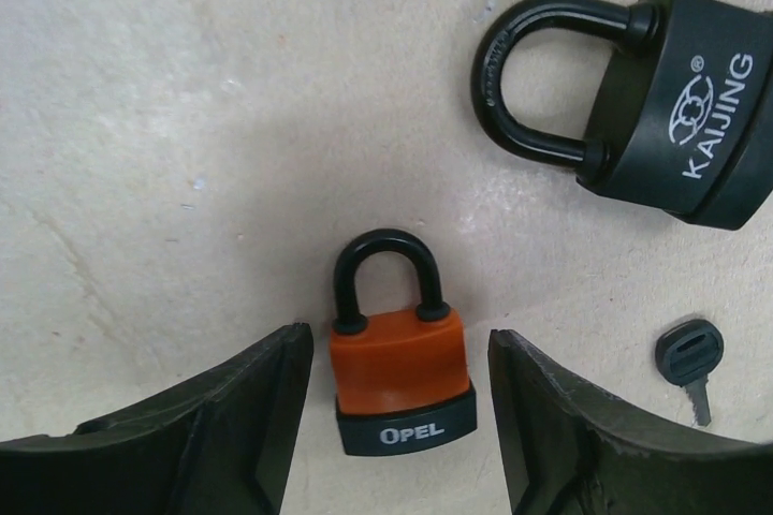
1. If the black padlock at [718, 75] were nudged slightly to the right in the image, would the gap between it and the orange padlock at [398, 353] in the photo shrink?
no
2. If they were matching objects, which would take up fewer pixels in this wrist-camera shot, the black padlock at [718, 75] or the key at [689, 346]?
the key
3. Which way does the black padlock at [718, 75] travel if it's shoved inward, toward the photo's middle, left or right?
left
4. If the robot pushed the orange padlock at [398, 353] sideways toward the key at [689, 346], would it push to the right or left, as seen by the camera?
right
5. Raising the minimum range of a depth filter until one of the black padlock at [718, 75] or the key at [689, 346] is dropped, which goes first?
the black padlock
